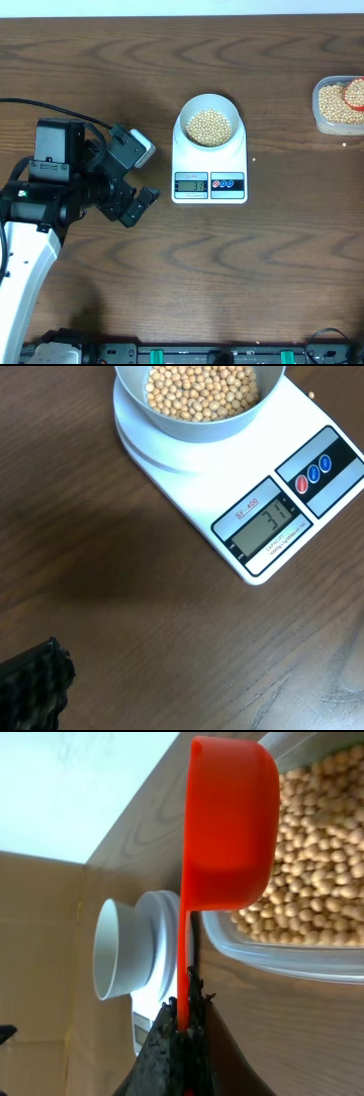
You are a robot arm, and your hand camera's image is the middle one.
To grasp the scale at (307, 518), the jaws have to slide right.
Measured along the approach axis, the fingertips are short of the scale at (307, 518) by 18 centimeters.
